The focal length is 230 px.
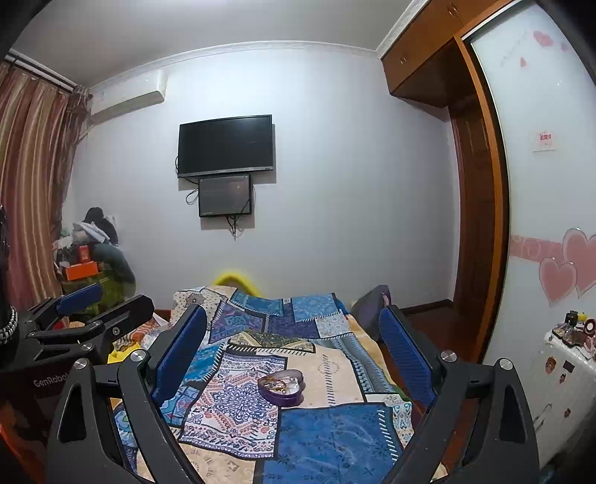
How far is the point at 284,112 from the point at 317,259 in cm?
119.8

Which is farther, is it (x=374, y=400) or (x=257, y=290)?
(x=257, y=290)

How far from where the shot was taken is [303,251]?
5.756 ft

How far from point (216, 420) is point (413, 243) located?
197.0 cm

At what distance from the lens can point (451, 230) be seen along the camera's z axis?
1.842 metres

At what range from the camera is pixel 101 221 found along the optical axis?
4.945 ft

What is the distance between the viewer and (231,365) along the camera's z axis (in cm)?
52.5

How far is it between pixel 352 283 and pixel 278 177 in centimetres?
102.5

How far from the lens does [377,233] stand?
1.783 metres

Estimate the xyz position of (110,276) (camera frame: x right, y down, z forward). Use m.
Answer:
(-1.485, 0.244, 1.456)

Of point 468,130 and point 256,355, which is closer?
point 256,355

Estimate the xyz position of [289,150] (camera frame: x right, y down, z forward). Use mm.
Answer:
(-10, -733, 1652)

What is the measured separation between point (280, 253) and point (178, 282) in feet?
2.883

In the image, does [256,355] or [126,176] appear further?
[126,176]

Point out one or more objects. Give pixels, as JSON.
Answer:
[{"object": "cluttered stand", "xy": [89, 261]}]

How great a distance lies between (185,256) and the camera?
169.6cm

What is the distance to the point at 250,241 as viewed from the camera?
1720 millimetres

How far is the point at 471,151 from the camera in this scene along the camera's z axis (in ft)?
4.745
